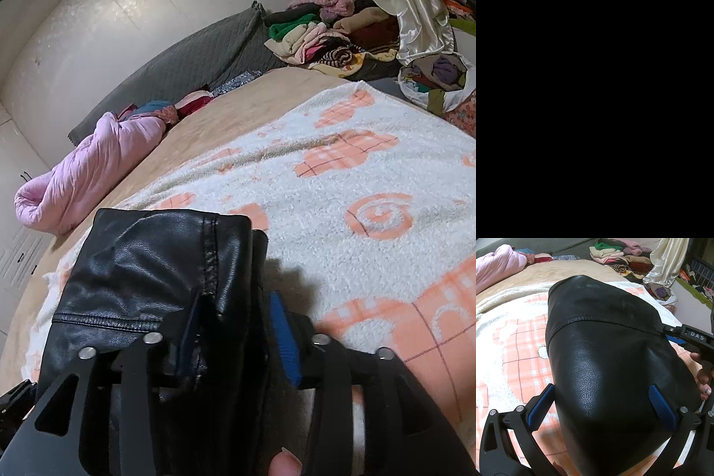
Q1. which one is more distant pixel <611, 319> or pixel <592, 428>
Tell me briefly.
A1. Pixel <611, 319>, by depth.

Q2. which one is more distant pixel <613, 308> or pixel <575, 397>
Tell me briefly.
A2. Pixel <613, 308>, by depth.

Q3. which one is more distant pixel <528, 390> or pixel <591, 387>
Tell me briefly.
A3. Pixel <528, 390>, by depth.

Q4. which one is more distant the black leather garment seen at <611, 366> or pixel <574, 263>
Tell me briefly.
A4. Pixel <574, 263>, by depth.

